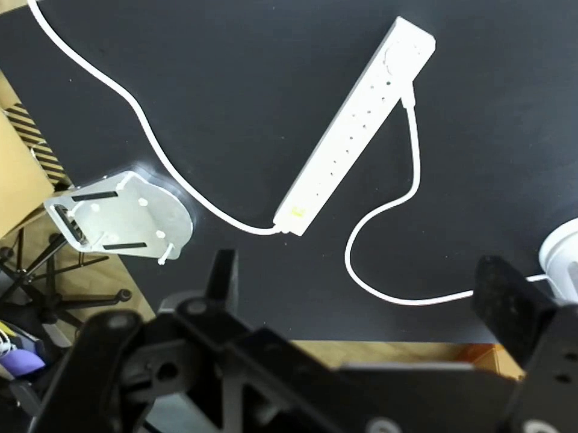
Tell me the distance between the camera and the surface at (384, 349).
202.2 cm
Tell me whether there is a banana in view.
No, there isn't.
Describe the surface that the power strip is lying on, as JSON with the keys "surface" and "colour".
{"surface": "table", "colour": "black"}
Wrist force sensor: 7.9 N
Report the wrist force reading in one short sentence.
The wrist force sensor reads 7.9 N.
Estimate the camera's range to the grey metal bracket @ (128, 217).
75.8 cm
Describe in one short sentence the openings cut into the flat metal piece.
The metal piece has long dark slots cut through it.
